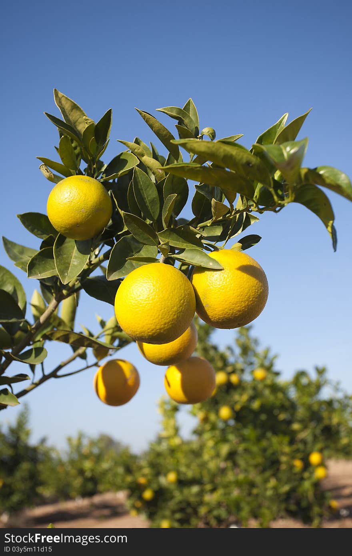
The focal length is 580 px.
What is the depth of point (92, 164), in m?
0.666
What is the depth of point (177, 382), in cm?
76.3
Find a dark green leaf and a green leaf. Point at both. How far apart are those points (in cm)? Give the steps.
Dark green leaf: pixel (75, 339), depth ≈ 70.4 cm
Green leaf: pixel (230, 158), depth ≈ 48.8 cm
Difference across the image ≈ 24.3 cm
Depth difference = 70.4 - 48.8 = 21.6 cm
Total distance = √(difference across the image² + depth difference²) = √(24.3² + 21.6²) = 32.5 cm
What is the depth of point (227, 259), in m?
0.570
